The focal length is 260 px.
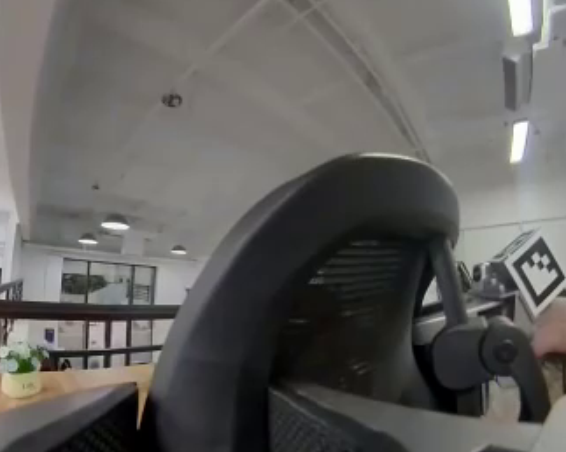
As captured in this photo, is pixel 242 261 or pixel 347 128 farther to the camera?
pixel 347 128

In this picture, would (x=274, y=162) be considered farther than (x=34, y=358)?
Yes

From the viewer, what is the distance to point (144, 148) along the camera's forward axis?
12.323ft

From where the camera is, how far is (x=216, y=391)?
75mm

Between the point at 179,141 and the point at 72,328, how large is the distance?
216.58 inches

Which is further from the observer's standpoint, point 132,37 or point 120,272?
point 120,272

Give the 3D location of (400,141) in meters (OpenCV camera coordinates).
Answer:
(1.868, -1.315, 4.246)

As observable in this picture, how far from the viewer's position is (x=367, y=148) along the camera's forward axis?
459.3 centimetres

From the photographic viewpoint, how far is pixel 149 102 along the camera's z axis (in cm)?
289.2

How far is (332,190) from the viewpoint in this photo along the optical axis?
0.345ft

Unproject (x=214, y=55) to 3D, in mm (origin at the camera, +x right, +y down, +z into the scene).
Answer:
(-584, -1777, 2467)

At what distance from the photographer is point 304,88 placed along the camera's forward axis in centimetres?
315.3

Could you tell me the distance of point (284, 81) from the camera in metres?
3.00

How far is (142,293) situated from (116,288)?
66.7cm

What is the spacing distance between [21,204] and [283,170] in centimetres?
436.4

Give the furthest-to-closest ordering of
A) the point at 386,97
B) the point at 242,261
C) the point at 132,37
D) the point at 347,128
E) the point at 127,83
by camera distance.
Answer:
the point at 347,128 > the point at 386,97 > the point at 127,83 > the point at 132,37 > the point at 242,261

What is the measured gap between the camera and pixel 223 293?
0.08m

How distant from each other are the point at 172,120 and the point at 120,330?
595.6 centimetres

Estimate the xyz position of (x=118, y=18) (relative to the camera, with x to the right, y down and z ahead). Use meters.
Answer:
(-1.271, -1.933, 1.749)

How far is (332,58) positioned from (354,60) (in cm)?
25.8

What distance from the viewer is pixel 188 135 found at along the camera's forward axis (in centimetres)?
370.6

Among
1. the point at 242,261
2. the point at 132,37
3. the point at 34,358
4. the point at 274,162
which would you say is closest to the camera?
the point at 242,261

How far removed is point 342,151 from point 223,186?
2385mm
